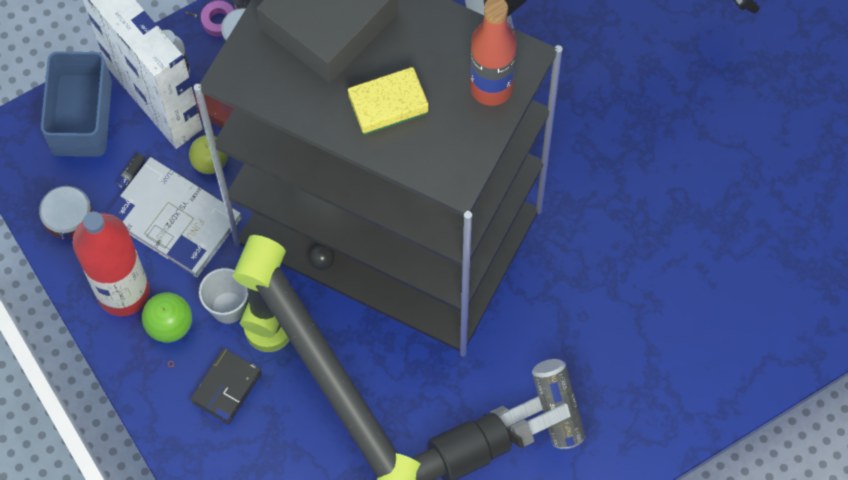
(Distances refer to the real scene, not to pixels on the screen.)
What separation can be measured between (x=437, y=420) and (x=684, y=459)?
400 millimetres

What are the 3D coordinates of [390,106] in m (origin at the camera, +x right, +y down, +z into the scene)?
(-0.046, -0.183, 2.761)

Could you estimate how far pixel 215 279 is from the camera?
3.284 meters

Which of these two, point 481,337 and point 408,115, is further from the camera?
point 481,337

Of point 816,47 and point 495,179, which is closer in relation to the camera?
point 495,179

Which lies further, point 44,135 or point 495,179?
point 44,135

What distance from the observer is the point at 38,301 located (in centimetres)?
403.3

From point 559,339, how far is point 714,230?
0.326 m

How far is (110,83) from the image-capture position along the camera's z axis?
346.4cm

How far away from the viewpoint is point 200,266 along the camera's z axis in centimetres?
332.9

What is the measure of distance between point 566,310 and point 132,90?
823 mm

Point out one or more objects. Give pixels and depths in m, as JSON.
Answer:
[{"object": "bottle", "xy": [493, 56], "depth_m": 2.659}, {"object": "can", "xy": [64, 210], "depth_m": 3.353}]

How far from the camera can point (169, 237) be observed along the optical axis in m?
3.348

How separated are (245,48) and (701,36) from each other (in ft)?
3.275

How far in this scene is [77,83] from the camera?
3.474 meters

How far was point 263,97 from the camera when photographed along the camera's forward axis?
280.1 centimetres

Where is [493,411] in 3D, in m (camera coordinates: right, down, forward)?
(0.107, 0.265, 3.115)

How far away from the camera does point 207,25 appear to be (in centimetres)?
349.5
